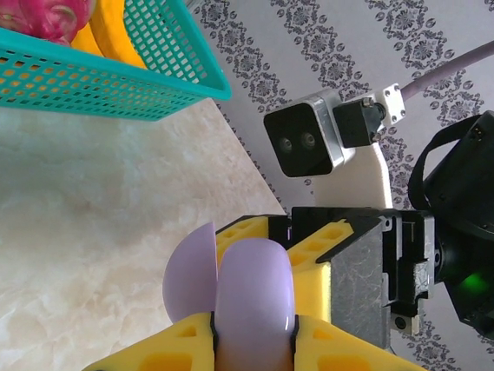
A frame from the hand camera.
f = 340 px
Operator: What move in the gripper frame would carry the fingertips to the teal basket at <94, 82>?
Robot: 13.9 cm to the left, 4.3 cm up, 24.2 cm forward
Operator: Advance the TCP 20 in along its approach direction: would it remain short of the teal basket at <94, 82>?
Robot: nope
